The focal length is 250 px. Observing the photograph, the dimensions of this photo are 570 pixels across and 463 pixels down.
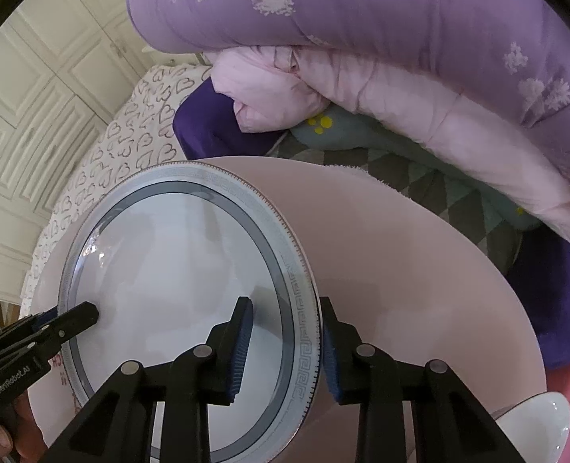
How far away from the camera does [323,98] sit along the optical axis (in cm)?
39.0

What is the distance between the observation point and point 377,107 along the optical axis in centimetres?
33.0

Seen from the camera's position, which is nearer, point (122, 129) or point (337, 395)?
point (337, 395)

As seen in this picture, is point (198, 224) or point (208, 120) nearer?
point (198, 224)

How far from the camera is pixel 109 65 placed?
3.222ft

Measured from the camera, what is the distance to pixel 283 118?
0.398m

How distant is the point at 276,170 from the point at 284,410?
13.7 centimetres

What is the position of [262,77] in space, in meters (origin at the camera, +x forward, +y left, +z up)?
(0.333, 0.035, 0.244)

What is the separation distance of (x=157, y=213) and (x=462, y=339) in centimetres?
20.3

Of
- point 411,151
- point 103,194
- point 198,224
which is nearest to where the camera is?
point 198,224

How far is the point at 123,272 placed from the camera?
0.150 meters

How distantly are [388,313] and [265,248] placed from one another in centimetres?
7.3

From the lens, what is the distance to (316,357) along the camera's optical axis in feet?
0.296

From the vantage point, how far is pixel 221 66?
345mm

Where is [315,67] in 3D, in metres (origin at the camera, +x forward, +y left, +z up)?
(0.308, -0.047, 0.247)

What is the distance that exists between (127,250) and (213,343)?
0.116 m

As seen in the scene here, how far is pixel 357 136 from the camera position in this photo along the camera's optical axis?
1.561 ft

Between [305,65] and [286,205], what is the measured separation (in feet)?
0.935

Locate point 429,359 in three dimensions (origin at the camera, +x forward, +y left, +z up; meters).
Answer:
(0.102, -0.078, -0.068)

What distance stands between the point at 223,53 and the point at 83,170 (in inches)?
43.64

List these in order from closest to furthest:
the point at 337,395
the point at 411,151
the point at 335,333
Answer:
the point at 337,395 < the point at 335,333 < the point at 411,151

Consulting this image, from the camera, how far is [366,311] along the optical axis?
0.390 ft

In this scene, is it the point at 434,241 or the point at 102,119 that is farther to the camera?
the point at 102,119
